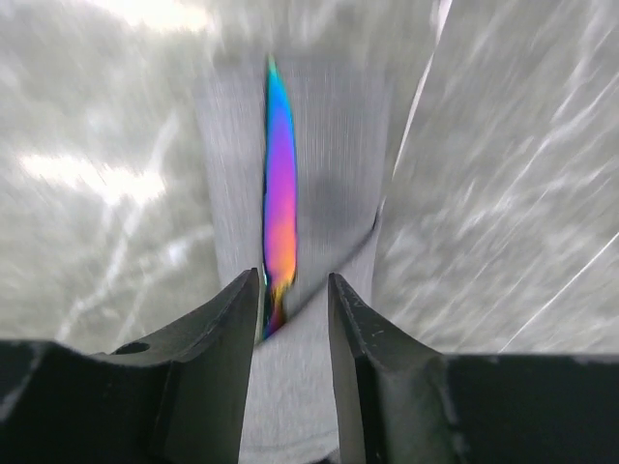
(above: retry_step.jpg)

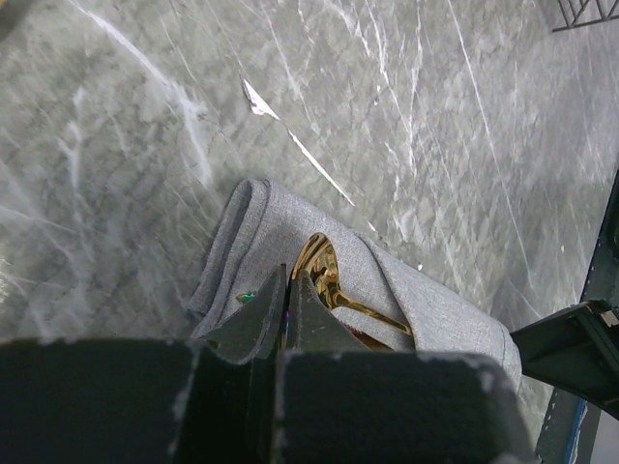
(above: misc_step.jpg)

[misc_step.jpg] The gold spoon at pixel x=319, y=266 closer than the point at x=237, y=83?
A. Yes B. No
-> A.
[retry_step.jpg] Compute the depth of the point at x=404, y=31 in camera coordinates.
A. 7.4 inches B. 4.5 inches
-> A.
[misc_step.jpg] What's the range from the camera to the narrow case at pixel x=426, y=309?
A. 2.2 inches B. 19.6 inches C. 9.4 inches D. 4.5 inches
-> C.
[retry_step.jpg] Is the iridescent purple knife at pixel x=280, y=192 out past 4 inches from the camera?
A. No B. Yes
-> B.
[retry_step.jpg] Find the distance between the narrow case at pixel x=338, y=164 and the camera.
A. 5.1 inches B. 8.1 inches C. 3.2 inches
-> B.
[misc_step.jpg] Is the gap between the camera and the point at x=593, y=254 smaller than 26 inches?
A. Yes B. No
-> A.
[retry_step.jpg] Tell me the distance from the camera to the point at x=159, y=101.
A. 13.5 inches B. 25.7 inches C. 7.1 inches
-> C.
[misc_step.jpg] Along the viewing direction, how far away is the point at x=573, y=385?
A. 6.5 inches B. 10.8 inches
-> B.
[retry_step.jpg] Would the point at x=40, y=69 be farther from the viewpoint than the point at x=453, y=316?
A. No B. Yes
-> A.
